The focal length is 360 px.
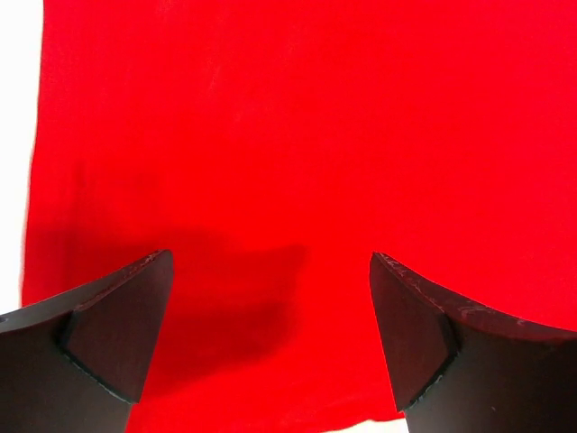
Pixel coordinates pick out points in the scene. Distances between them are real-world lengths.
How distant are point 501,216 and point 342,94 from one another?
12.8cm

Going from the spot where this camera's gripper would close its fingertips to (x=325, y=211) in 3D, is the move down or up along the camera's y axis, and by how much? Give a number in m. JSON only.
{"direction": "up", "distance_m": 0.021}

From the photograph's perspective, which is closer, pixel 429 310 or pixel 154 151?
pixel 429 310

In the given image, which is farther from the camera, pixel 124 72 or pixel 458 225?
pixel 458 225

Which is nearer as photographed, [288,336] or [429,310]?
[429,310]

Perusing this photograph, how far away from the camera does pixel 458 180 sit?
0.198m

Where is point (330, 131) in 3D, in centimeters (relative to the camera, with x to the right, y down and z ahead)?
(2.3, -4.3, 17.0)

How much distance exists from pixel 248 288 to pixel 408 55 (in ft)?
0.457

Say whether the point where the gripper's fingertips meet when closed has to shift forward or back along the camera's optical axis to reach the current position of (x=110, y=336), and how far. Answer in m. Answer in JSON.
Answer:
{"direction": "back", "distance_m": 0.051}

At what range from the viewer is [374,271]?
0.141 metres

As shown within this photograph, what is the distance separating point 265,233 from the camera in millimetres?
173

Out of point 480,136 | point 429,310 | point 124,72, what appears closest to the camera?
point 429,310

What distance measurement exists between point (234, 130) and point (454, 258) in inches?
5.69

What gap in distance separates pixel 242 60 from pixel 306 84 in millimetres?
31

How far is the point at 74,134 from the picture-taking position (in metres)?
0.140

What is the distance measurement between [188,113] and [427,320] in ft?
0.397

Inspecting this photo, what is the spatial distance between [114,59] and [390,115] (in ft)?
0.417

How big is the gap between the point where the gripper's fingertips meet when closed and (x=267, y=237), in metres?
0.026

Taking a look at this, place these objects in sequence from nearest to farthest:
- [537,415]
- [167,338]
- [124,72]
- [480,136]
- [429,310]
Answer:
[537,415] < [429,310] < [124,72] < [167,338] < [480,136]

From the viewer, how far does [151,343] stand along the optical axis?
0.422 ft

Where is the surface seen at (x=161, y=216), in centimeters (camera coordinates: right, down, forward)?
(-5.4, -0.2, 15.8)

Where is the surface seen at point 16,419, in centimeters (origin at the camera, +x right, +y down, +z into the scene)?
(-5.2, 3.9, 6.9)

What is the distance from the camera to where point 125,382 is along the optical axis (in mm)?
108

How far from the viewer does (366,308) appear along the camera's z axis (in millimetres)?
202

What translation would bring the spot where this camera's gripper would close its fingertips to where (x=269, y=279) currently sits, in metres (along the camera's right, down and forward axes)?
(-0.001, 0.013, 0.031)

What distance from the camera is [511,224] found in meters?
0.217

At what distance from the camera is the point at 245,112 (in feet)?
0.516
